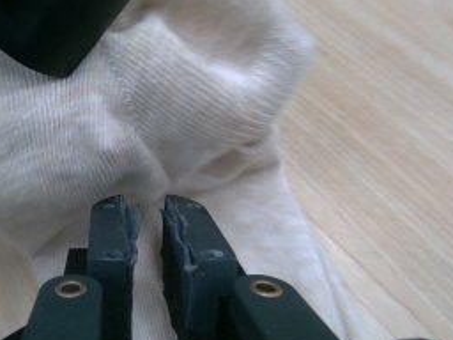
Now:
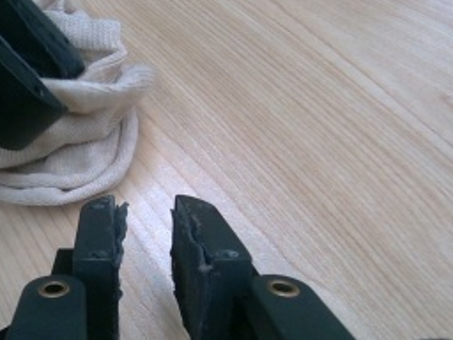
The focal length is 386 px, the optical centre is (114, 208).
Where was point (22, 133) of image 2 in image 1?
moved
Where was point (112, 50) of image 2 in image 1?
moved
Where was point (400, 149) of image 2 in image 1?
out of view
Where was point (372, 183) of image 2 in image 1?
out of view
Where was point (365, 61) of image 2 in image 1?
out of view
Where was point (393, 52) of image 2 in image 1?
out of view
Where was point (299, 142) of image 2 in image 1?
out of view
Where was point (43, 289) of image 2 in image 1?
on the gripper
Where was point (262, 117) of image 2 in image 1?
out of view
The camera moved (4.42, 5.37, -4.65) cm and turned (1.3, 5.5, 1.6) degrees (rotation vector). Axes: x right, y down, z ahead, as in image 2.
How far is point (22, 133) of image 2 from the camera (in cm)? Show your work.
Same point in image 1: it moved, so can't triangulate
Estimated depth ≈ 11.8 cm
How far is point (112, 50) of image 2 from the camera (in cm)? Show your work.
Same point in image 1: it moved, so can't triangulate
Estimated depth ≈ 14.6 cm
